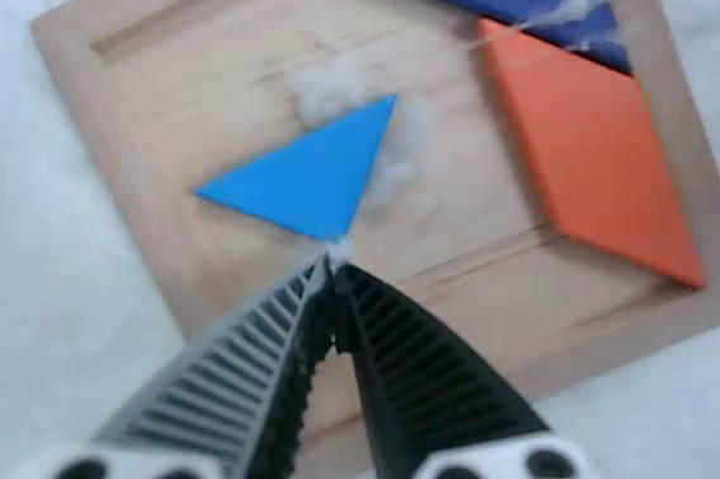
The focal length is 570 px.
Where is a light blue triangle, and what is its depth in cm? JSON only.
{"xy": [309, 175], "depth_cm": 12.6}
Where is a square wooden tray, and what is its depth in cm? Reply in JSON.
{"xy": [80, 32], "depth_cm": 12.0}
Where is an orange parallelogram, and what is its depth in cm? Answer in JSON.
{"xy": [589, 154], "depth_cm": 11.9}
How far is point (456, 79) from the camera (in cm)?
12.5
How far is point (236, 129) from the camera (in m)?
0.128
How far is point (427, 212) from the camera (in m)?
0.129
